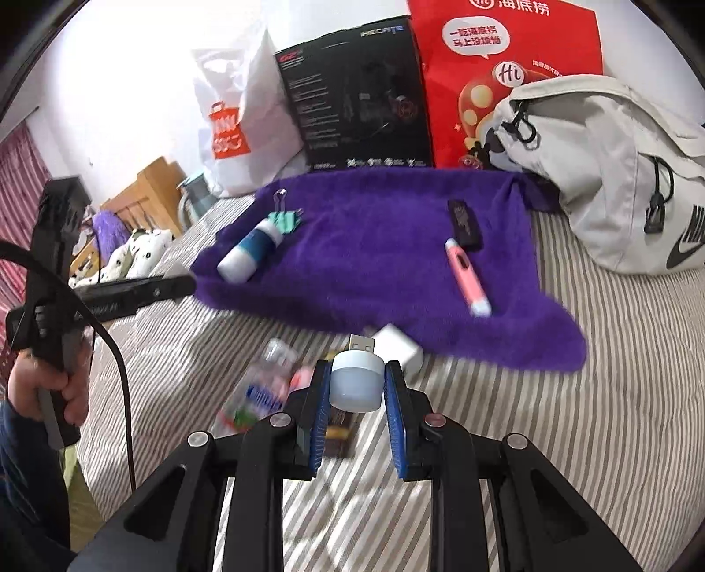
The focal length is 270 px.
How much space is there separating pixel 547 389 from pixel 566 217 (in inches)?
8.54

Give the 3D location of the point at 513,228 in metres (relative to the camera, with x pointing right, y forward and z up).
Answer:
(0.143, 0.214, 0.066)

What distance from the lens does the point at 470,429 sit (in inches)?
5.56

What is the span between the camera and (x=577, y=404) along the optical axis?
0.411 ft

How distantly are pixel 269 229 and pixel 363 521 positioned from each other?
0.916 feet

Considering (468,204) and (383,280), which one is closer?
(383,280)

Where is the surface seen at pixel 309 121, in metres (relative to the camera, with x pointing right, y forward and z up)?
(-0.075, 0.352, 0.278)

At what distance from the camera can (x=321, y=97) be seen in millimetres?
312

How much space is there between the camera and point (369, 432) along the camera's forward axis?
0.156m

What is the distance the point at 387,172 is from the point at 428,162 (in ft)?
0.267

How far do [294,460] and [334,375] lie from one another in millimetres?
51

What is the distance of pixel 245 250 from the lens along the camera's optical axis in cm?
26.2

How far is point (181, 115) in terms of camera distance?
52.4cm

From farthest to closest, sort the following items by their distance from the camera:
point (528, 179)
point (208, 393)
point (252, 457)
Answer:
1. point (528, 179)
2. point (208, 393)
3. point (252, 457)

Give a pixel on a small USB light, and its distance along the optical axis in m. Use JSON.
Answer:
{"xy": [355, 381], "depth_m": 0.106}

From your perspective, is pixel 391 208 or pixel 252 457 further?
pixel 391 208

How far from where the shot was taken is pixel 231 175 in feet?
1.349

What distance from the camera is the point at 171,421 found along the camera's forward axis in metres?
0.187
